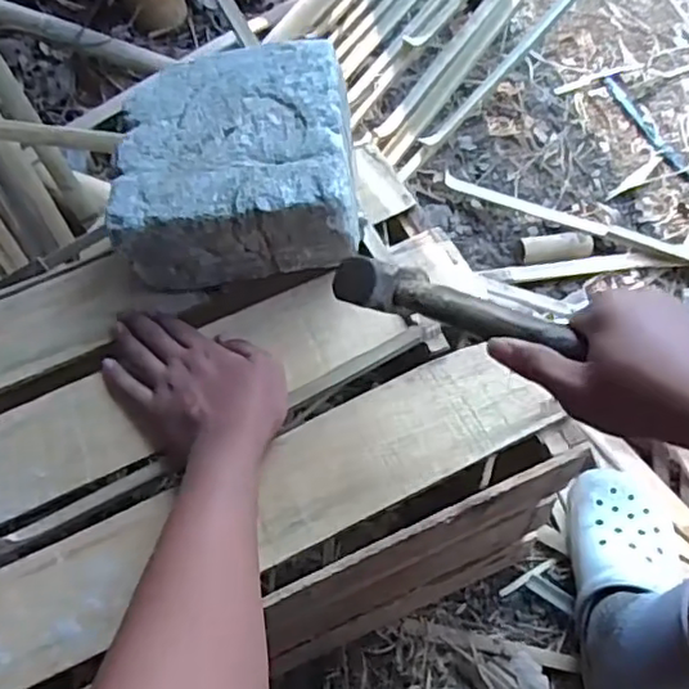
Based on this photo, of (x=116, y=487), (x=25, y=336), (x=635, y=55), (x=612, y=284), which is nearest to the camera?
(x=116, y=487)

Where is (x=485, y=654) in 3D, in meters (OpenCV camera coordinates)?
(0.155, 0.341, 0.795)

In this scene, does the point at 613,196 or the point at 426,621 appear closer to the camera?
the point at 426,621

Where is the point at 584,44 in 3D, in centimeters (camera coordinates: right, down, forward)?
(40.1, -50.2, 120.9)

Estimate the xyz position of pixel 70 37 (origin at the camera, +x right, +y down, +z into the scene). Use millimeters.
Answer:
(-427, -477, 1125)

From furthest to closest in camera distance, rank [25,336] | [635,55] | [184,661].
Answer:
1. [635,55]
2. [25,336]
3. [184,661]

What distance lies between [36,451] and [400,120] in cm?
67.2

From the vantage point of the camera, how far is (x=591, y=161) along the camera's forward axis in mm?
1106

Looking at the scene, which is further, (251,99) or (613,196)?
(613,196)

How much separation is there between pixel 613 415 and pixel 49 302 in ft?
1.588

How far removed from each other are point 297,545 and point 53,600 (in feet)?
0.594

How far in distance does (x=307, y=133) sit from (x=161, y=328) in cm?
20.0

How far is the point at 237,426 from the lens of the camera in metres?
0.509

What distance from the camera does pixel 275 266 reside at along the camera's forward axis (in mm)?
615

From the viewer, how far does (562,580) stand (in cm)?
82.7

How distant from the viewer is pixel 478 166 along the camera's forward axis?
1110mm

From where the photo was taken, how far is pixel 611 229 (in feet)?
3.337

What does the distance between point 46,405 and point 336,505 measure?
249mm

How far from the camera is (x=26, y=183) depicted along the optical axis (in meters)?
0.950

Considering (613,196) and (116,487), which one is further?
(613,196)

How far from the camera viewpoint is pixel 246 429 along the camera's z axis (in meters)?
0.513

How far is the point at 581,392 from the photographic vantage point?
394 millimetres

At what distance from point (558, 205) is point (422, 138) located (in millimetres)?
250
